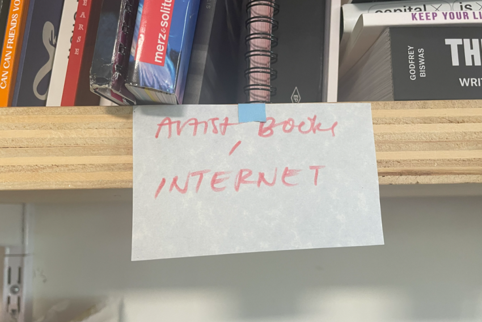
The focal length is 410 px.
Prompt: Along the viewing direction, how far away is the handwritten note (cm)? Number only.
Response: 23.5

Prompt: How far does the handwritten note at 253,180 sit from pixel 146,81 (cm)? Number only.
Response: 8.0

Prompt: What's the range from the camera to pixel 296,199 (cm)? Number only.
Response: 23.5

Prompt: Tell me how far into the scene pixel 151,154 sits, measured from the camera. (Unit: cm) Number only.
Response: 23.3

